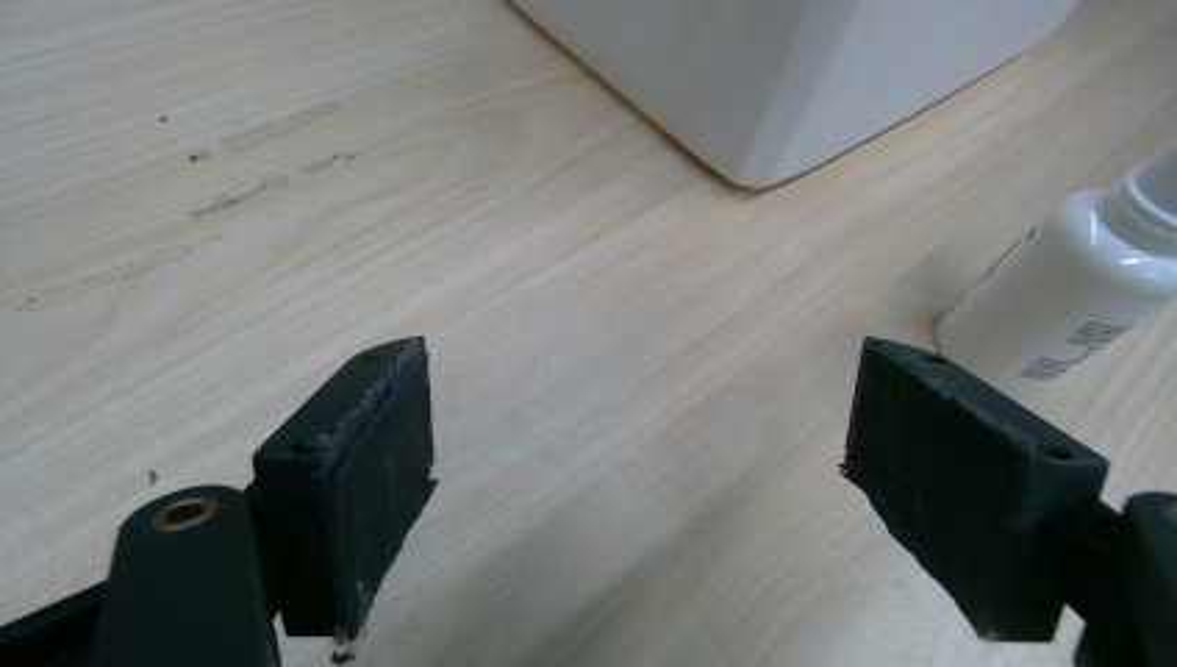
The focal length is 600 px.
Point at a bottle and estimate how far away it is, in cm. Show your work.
Location: (1078, 284)
Edges: (1041, 227), (1121, 333)
Span in pixels = sqrt((1121 - 1041)^2 + (333 - 227)^2) = 133 px
Real span ≈ 3.0 cm
Depth = focal length * real span / span in pixels = 600 * 3.0 / 133 = 13.5 cm
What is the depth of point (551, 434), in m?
0.148
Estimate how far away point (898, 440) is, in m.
0.086
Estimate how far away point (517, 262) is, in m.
0.177
